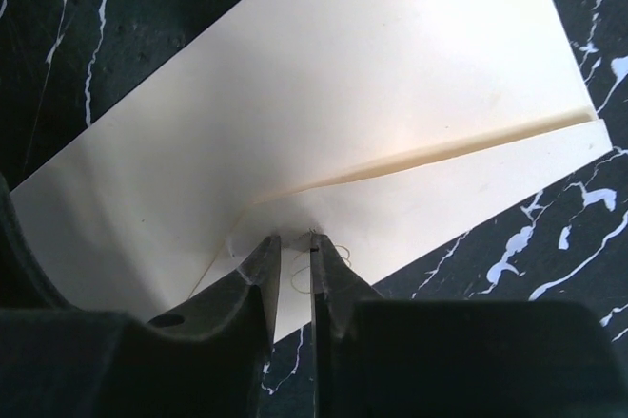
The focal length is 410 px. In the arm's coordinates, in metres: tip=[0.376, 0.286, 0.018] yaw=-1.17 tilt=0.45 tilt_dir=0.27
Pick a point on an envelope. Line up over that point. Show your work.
Envelope: at (371, 109)
Spot straight below the gripper: (292, 239)
Offset right in the picture ≈ 0.027 m
Offset up in the picture ≈ 0.047 m
Picture right, in the arm's axes = (cos(yaw), sin(yaw)) = (cos(-1.17), sin(-1.17)) = (0.390, -0.921)
Picture up, in the arm's axes = (-sin(yaw), cos(yaw)) = (0.921, 0.390)
Move = offset right × picture right + offset up × picture up = 0.027 × (0.390, -0.921) + 0.047 × (0.921, 0.390) = (0.054, -0.007) m
New position = tip + move = (0.376, 0.286) + (0.054, -0.007) = (0.430, 0.279) m
Distance to move = √(0.054² + (-0.007)²) = 0.054 m
Already lined up (within 0.02 m)? 0.054 ≥ 0.02, so no
